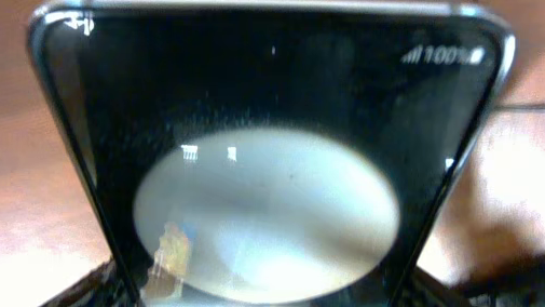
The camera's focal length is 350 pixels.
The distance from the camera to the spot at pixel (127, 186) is 67 millimeters.
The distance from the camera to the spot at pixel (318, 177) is 66 millimeters.
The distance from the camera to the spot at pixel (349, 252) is 80 millimeters.
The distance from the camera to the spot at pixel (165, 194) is 69 millimeters.
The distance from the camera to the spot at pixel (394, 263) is 82 millimeters.
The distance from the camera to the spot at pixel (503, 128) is 378 millimeters.
